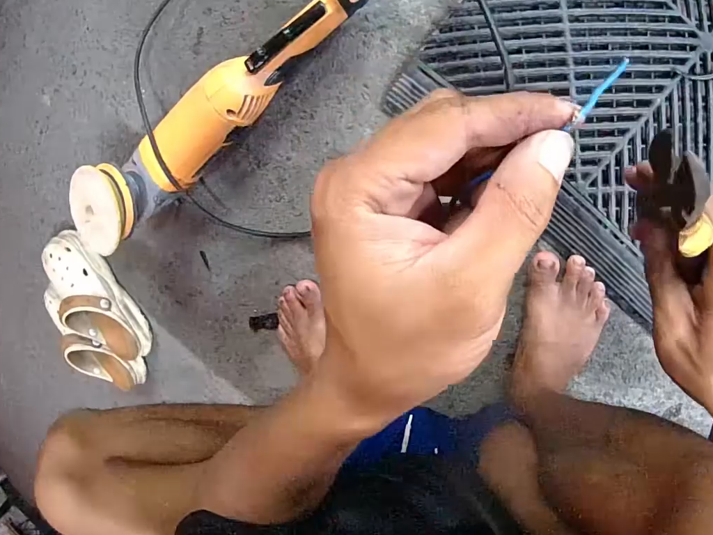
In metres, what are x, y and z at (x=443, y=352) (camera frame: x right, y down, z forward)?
(0.025, 0.025, 0.123)

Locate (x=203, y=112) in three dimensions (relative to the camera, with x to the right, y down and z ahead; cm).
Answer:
(-15.7, -14.8, 38.8)

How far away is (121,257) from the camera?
64.3cm

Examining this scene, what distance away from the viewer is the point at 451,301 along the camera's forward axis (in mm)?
117

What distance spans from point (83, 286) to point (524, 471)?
665mm

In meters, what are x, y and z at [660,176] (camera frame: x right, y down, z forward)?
(0.280, -0.082, 0.319)

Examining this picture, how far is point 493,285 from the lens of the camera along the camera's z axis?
0.382 ft

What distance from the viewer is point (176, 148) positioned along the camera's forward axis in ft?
1.35

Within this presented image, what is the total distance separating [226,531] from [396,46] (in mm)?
423

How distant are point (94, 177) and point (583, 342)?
54.9 cm

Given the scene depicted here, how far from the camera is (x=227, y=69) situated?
378 mm

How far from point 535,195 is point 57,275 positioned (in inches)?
29.79

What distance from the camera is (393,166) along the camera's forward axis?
0.378 ft

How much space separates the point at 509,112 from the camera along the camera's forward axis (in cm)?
10.8

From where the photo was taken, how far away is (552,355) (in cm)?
39.7

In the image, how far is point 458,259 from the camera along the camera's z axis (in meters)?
0.12
